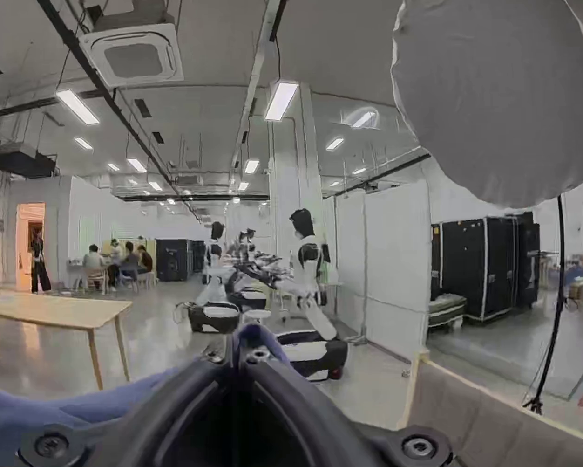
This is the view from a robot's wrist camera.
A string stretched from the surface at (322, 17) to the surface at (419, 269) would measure 14.6 feet.
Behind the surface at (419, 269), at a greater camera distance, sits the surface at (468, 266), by 3.1 feet.
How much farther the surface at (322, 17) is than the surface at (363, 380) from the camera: 5.3 feet.
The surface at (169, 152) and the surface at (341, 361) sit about 28.5 feet from each other.
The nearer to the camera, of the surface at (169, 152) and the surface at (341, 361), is the surface at (341, 361).
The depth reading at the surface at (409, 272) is 8.1 feet.
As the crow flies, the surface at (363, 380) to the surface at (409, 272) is 3.6 feet.
